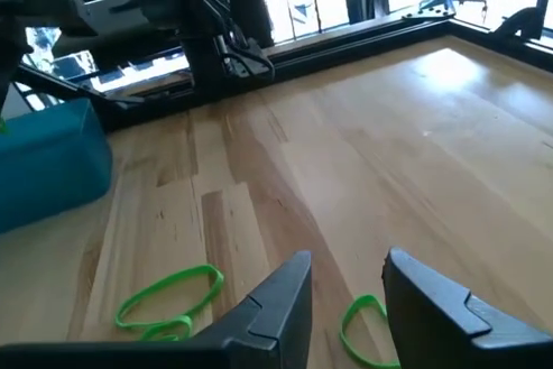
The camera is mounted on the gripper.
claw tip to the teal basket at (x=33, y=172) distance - 349 millimeters.
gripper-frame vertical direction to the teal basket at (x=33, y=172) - Down.
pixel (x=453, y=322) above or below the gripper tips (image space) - Below.
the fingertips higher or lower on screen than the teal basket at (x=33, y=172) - Lower.
